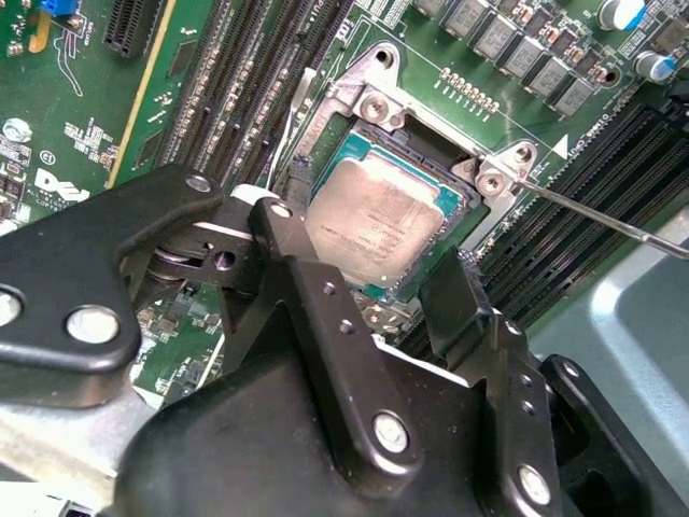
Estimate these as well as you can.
nearest pick (the point at 343,241, the socket @ 375,105) ... the socket @ 375,105
deeper object, the point at 318,361 vs the cpu @ 377,220 ... the cpu @ 377,220
camera-to-point at 615,479 distance ... 3.5 inches
